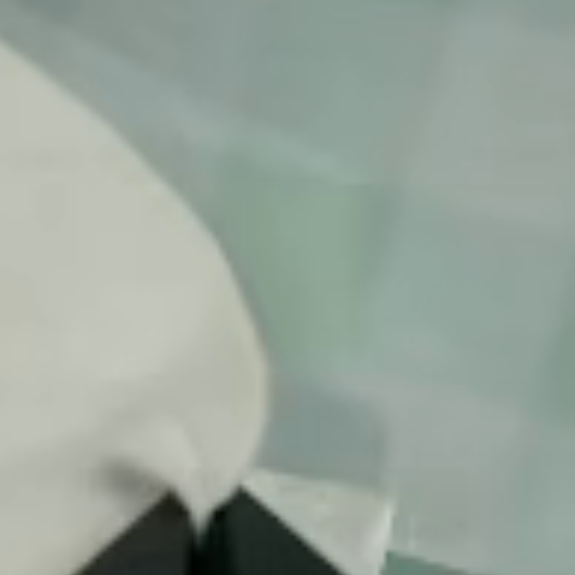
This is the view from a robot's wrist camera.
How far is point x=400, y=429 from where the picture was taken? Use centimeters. 31.0 centimeters.
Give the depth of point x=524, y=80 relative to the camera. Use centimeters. 29.2 centimeters.
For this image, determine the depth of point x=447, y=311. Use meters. 0.304 meters.
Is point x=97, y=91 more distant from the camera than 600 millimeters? No.
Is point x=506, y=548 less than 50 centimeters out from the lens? Yes.
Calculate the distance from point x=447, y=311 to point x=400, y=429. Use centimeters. 2.9 centimeters.
